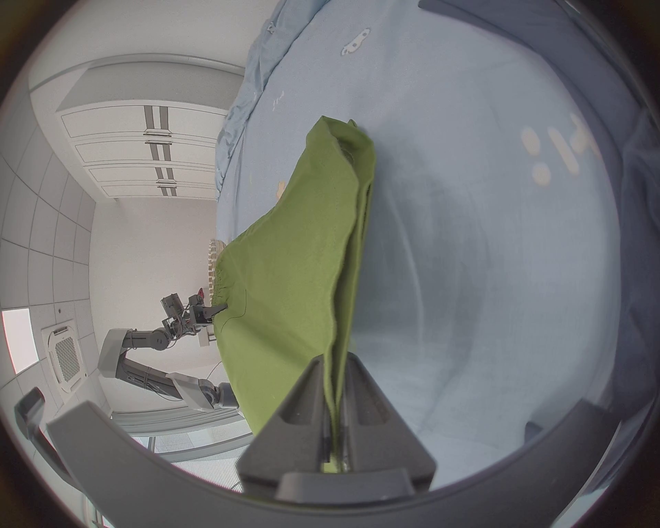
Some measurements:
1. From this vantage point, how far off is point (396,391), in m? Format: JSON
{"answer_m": 0.115}
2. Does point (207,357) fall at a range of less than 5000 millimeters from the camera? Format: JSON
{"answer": true}
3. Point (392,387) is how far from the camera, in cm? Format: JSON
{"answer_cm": 11.8}
